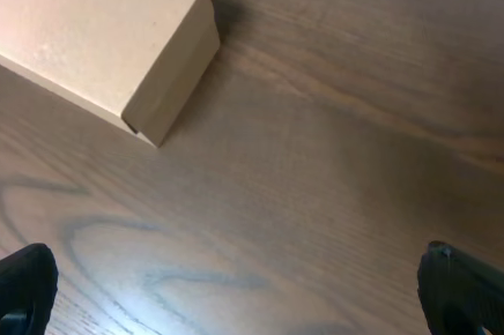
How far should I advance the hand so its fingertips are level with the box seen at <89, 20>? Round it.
0.25 meters

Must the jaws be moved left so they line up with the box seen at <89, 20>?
Yes

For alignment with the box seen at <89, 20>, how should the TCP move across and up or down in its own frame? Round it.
Left: 0.12 meters, then up: 0.03 meters

